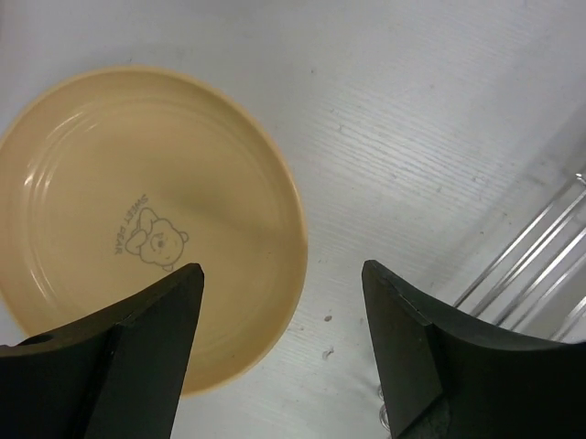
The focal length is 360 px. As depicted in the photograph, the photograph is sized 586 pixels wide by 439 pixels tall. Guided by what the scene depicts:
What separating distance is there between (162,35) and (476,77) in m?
0.211

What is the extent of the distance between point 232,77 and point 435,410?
0.225 meters

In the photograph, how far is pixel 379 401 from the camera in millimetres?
274

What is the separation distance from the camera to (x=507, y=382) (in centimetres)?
5.0

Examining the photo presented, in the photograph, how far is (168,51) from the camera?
236mm

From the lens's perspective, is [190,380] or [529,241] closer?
[190,380]

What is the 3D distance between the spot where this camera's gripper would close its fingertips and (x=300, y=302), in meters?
0.120

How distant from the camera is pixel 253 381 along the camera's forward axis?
269 millimetres

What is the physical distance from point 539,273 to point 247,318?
0.213 m

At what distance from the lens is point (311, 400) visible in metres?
0.272

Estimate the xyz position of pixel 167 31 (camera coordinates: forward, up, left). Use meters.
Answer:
(0.234, 0.125, 0.083)

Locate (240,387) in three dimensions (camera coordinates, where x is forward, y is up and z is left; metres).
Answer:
(0.270, -0.124, 0.041)

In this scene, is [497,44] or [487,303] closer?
[497,44]

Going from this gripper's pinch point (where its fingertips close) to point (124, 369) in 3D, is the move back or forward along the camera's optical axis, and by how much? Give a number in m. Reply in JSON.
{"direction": "back", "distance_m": 0.066}

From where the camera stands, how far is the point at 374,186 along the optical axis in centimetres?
25.1

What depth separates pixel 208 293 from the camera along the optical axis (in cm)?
24.4

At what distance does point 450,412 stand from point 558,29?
279mm

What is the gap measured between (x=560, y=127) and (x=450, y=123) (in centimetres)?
7.7

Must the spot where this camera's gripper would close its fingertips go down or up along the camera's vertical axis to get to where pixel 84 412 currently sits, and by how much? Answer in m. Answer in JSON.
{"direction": "down", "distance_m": 0.017}

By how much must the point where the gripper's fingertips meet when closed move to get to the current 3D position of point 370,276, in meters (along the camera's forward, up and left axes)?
(-0.013, -0.001, -0.034)

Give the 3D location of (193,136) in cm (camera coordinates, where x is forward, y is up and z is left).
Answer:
(22.6, 5.3, 6.3)

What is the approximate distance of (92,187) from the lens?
0.241 m

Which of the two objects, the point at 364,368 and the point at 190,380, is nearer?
the point at 190,380

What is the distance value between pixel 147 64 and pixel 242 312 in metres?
0.175

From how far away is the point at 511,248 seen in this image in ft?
0.846
